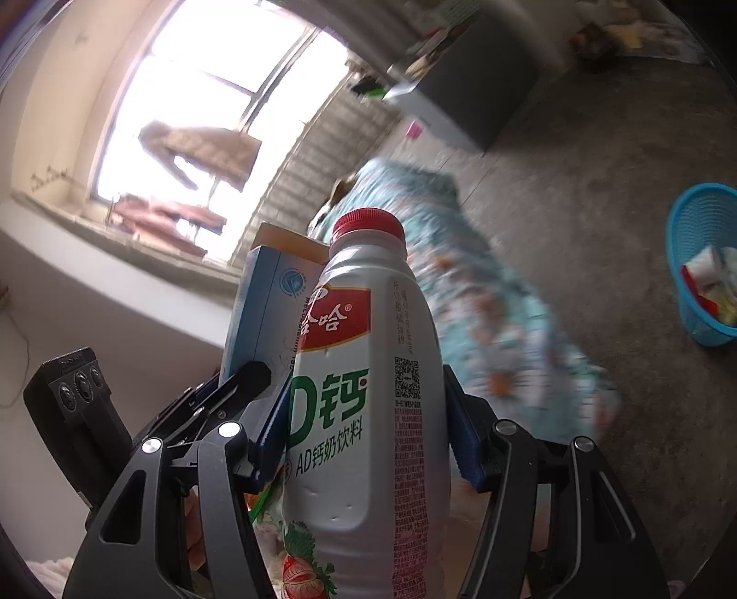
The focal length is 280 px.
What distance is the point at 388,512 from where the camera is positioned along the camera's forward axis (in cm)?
6.2

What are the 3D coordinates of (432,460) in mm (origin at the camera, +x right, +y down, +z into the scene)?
(21, 49, 78)

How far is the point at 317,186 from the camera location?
229.4cm

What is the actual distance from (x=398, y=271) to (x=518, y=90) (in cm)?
134.7

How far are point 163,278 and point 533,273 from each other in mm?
1732

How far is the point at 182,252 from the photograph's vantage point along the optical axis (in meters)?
1.535

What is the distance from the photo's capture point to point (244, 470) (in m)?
0.065

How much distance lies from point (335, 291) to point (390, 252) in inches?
1.26

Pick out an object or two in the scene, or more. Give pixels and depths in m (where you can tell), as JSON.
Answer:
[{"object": "blue basket", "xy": [702, 257]}, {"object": "milk-drink bottle", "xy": [363, 414], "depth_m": 0.076}]

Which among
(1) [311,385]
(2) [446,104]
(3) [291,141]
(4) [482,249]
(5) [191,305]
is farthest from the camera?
(3) [291,141]

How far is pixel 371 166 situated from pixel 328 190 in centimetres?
199.6

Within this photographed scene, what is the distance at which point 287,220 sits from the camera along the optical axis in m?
2.426

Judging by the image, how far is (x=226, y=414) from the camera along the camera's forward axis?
5.43 inches

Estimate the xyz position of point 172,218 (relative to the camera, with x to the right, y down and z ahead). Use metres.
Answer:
(-1.526, -0.684, 1.785)

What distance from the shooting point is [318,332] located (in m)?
0.094

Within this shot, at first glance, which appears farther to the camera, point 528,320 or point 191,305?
point 191,305

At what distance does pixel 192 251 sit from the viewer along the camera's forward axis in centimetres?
171.4

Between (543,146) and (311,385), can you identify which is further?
(543,146)
